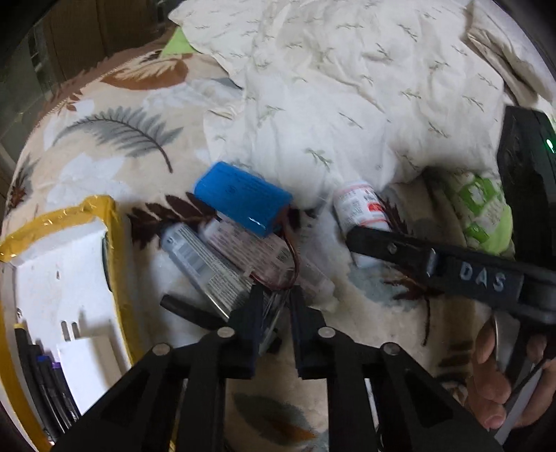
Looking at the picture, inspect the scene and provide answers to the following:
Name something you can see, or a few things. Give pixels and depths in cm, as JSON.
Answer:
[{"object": "blue battery pack", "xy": [243, 203], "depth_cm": 13.5}]

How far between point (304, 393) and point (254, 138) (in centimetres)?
18.3

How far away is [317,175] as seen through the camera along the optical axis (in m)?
0.15

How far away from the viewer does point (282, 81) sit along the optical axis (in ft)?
0.47

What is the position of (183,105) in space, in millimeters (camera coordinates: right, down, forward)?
(-103, -145, 191)

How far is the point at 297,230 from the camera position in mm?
158

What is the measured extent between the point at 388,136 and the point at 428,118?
49 millimetres

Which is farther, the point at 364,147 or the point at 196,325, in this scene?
the point at 364,147

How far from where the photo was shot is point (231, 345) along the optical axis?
0.238 feet

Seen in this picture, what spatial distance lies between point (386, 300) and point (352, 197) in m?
0.08

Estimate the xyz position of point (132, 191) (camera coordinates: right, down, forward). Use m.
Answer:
(-0.121, -0.037, 0.149)

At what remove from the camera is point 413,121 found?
0.515 feet

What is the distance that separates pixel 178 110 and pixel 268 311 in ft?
0.71

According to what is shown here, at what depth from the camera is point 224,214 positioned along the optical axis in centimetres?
14.1

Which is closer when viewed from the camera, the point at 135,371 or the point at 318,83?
the point at 135,371

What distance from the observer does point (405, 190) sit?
0.641 feet

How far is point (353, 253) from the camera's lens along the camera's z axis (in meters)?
0.15

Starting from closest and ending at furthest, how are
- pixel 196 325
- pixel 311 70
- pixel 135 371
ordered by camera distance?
pixel 135 371
pixel 196 325
pixel 311 70
